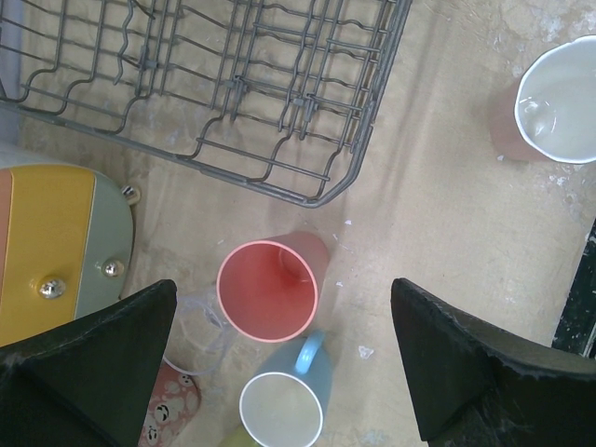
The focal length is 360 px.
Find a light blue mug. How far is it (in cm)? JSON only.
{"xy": [284, 400], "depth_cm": 41.5}
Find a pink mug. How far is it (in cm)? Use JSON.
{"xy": [270, 279], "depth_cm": 38.7}
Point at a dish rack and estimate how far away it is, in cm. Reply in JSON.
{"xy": [255, 93], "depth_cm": 40.4}
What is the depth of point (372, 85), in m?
0.333
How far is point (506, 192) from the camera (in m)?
0.360
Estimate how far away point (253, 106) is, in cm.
40.7
